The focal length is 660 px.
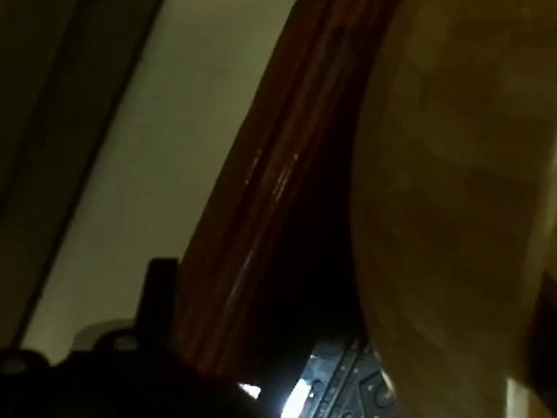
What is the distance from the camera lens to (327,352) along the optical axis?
27.2cm

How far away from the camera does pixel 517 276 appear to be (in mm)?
140

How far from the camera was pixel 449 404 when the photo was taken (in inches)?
6.56

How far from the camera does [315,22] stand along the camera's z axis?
0.27m

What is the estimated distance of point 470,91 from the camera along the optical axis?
14.8 centimetres

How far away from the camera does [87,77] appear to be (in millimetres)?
573

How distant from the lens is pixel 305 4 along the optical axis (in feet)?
0.90

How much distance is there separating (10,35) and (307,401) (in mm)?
412

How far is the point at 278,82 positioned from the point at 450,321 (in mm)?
145

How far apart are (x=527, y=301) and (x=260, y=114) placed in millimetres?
158

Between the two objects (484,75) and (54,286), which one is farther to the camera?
(54,286)

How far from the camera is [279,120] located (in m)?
0.27

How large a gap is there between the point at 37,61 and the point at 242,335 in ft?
1.23

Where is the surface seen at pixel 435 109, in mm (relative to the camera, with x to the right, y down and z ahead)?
(36, -23, 157)

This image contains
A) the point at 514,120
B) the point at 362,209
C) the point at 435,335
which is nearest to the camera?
the point at 514,120

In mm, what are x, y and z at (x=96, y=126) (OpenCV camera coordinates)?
(-168, -77, 594)

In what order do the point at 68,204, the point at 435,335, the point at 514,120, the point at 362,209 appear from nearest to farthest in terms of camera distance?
the point at 514,120
the point at 435,335
the point at 362,209
the point at 68,204

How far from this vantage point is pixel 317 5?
0.27 meters

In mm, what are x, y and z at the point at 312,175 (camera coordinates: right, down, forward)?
(13, -14, 266)

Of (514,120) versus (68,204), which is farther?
(68,204)

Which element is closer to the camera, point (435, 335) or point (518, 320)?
point (518, 320)

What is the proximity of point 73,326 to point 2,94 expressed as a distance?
0.695 ft

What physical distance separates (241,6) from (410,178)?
1.378ft
